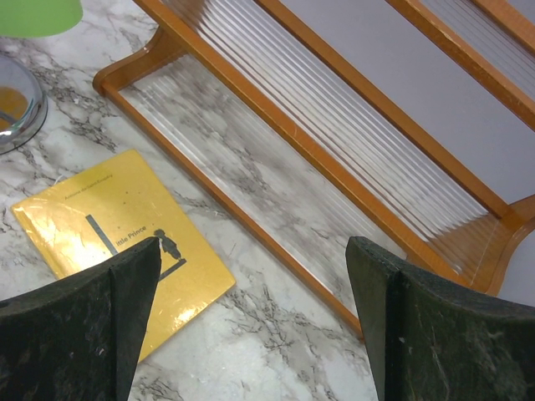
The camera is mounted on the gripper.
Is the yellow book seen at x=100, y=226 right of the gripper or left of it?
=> left
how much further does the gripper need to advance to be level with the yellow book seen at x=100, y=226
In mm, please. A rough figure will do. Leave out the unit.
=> 135
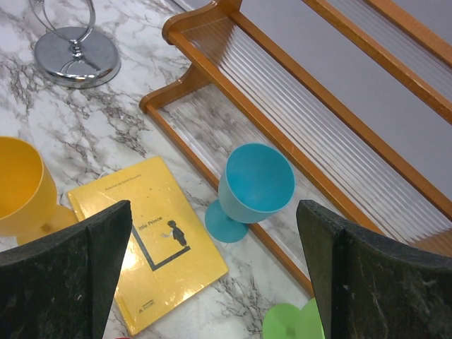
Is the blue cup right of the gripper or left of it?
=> right
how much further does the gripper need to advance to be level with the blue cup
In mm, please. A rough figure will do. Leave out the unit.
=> 137
